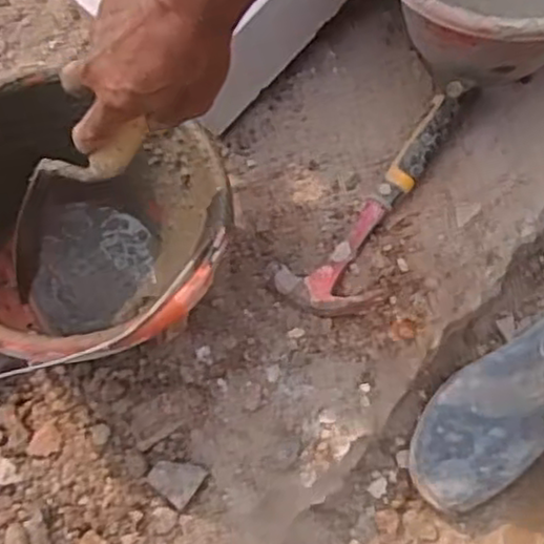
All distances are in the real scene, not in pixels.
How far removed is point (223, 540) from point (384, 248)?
0.289 metres

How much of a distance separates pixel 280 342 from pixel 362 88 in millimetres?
275

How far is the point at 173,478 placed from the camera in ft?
2.030

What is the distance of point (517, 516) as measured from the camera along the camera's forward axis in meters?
0.721

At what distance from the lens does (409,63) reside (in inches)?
29.99

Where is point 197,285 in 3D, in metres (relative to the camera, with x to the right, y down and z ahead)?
(-0.054, 0.009, 0.544)

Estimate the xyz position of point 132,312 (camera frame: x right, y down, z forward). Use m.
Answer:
(-0.126, 0.037, 0.679)

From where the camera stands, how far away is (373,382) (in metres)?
0.662

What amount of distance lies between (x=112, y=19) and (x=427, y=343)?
1.309ft

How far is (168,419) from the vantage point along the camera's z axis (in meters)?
0.642

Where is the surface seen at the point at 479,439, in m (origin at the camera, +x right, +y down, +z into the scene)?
(0.183, 0.148, 0.685)

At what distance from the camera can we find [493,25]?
0.610 metres

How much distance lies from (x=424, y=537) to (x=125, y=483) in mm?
284

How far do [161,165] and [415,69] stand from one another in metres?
0.286

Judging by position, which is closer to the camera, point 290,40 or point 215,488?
point 215,488

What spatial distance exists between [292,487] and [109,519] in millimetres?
157

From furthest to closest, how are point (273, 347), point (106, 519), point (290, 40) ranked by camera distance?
point (290, 40)
point (273, 347)
point (106, 519)

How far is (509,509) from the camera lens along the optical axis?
720 millimetres

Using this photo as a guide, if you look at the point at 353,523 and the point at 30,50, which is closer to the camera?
the point at 353,523

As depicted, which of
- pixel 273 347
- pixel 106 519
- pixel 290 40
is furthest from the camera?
pixel 290 40

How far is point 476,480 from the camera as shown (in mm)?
686

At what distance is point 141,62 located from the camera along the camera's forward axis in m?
0.428

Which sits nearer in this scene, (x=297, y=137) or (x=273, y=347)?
(x=273, y=347)
